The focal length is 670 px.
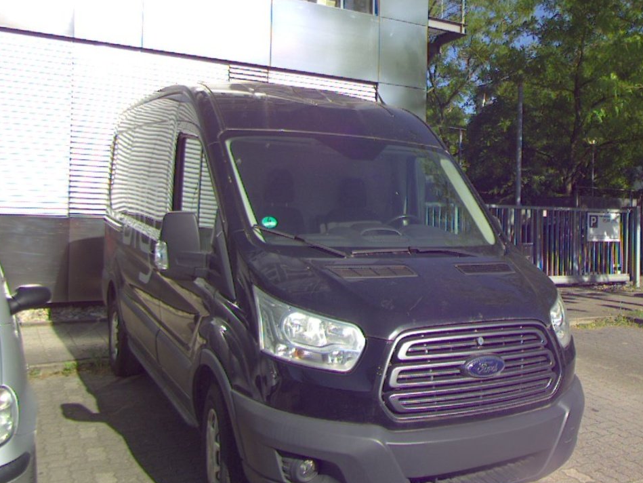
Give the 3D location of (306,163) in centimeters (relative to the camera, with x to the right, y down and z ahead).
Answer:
(-10, -57, 509)

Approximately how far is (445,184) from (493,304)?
1574 millimetres

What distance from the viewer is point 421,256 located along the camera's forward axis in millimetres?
3364

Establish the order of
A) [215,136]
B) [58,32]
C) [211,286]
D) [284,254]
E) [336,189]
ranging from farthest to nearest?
[58,32] > [336,189] > [215,136] > [211,286] > [284,254]

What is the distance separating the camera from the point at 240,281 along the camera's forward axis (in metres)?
3.15

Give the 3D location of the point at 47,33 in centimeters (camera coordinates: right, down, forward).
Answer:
(-350, -260, 904)

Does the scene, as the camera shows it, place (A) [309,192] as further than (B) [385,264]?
Yes

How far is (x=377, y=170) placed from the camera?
17.6ft

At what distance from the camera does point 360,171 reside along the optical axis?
5.27 m

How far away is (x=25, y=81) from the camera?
29.4 feet

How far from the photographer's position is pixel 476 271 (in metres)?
3.48

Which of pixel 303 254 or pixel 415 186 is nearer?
pixel 303 254

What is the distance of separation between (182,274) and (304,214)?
5.35 feet

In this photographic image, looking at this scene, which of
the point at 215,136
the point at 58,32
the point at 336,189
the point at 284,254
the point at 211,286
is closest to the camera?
the point at 284,254

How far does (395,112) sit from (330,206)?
86cm

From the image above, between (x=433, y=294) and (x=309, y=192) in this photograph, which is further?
(x=309, y=192)

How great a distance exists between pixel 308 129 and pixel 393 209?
133 centimetres

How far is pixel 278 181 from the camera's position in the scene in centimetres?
501

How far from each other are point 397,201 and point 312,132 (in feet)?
4.41

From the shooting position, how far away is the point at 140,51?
954 cm

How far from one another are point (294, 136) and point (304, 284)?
1.54 m

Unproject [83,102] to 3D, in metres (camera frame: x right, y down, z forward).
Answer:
(-3.13, -1.78, 9.24)

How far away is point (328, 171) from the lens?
517 centimetres
